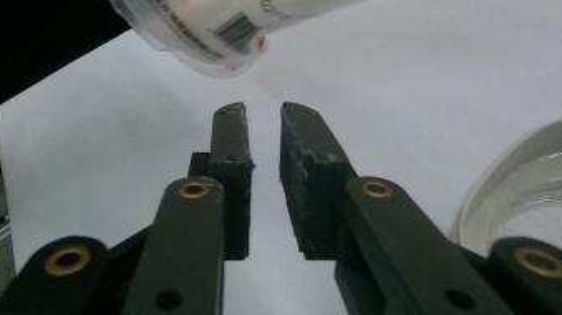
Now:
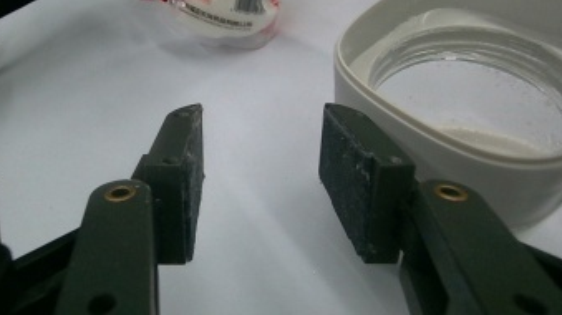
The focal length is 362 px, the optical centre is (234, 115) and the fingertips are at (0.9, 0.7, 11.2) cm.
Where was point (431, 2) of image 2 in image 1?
[555, 147]
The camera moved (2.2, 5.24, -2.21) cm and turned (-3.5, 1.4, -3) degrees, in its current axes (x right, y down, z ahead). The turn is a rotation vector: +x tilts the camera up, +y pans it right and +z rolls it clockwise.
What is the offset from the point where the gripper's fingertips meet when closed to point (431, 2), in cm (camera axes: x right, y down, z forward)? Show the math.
Same point in image 1: (555, 147)
Lens distortion: small
Corrected for the turn = (555, 147) rotated by (3.5, -1.4, 3) degrees = (537, 140)
Disparity in y = 140 - 2 = 138 px
Pixels from centre = 140 - 115 = 25 px
Depth = (focal length · move down - pixels from centre · move ahead) / disparity = (362 · 5.24 - 25 · (-2.21)) / 138 = (1896.88 - (-55.25)) / 138 = 1952.13 / 138 = 14.1 cm
Right of the camera = (x - centre x) · depth / focal length = (431 - 234) · 14.1 / 362 = 7.7 cm
Down from the camera = (y - centre y) · depth / focal length = (2 - 115) · 14.1 / 362 = -4.4 cm
Offset = (right, down, depth) - fingertips = (7.7, -4.4, 14.1) - (0.9, 0.7, 11.2) = (6.8, -5.1, 2.9) cm
Between the fingers? no
